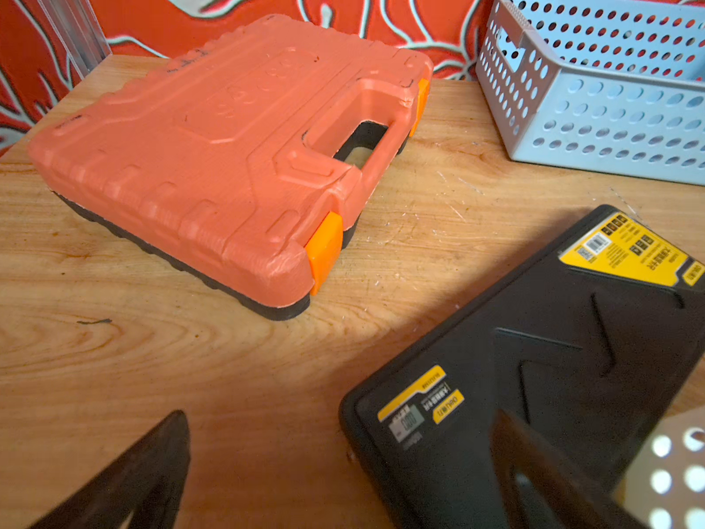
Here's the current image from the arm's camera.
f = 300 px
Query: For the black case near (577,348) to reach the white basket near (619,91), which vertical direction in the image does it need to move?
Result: up
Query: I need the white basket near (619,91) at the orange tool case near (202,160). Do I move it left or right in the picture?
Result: left
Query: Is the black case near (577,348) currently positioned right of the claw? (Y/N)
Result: Y
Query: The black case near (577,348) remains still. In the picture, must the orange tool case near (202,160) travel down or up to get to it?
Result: down
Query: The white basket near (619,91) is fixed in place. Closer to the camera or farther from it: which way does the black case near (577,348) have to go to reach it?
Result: farther
